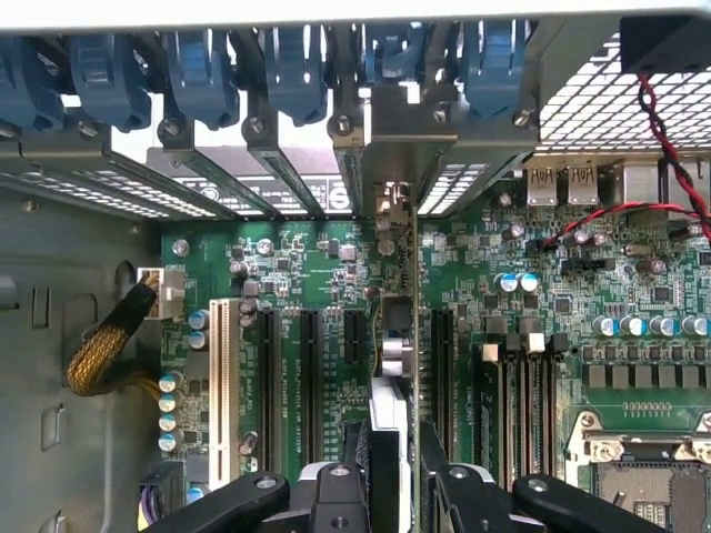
If I'm looking through this camera, how far away is the surface at (46, 134), in millimeters?
103 mm
The surface at (31, 193) from the surface at (88, 515), distance, in millimeters?
126 mm
Which has more distance from the camera: the surface at (88, 515) or the surface at (177, 67)?
The surface at (88, 515)
In this picture, how far from the camera is the surface at (670, 472), in millimeters?
199 mm
The surface at (223, 173) — depth, in millimeters?
130 mm
Quick one: depth of the surface at (31, 193), in millimeters?
138 mm
Quick one: depth of the surface at (93, 189), in millimeters?
141 mm
